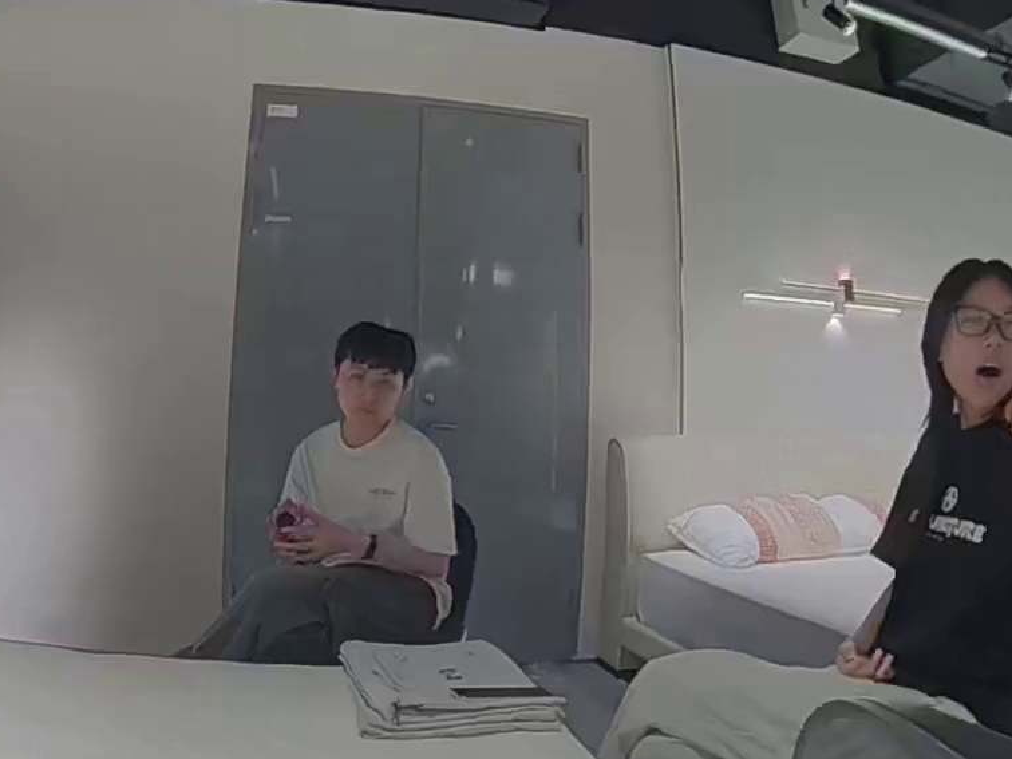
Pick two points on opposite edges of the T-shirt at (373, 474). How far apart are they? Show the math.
Physical span ≈ 42.7 cm
Endpoints: (295, 452), (452, 496)
Span in the image = √((452 - 295)² + (496 - 452)²) = 163 px
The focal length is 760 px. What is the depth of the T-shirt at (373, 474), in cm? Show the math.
Depth = focal length · physical span / span in the image = 760 · 42.7 / 163 = 199.1 cm
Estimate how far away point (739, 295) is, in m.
3.190
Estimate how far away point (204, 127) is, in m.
2.962
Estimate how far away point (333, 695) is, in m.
1.138
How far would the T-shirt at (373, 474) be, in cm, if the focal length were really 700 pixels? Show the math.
Depth = focal length · physical span / span in the image = 700 · 42.7 / 163 = 183.4 cm
